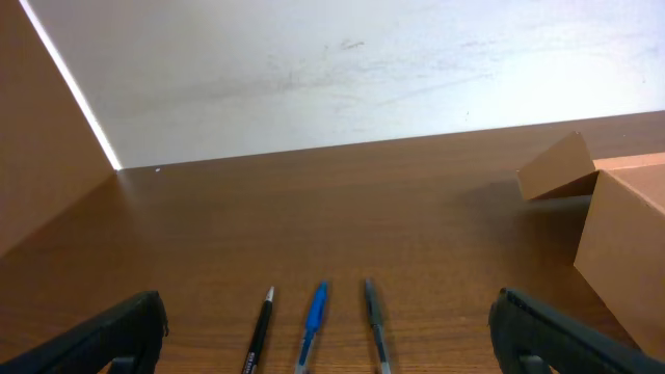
If the gripper visits the black pen near (264, 317) and then comes home, is the outward part of the trip rightward as seen from the wrist camera?
A) yes B) no
-> B)
To pan the camera from the black pen near (264, 317) toward the grey pen near (375, 316), which way should it not turn, right or left?
A) left B) right
-> A)
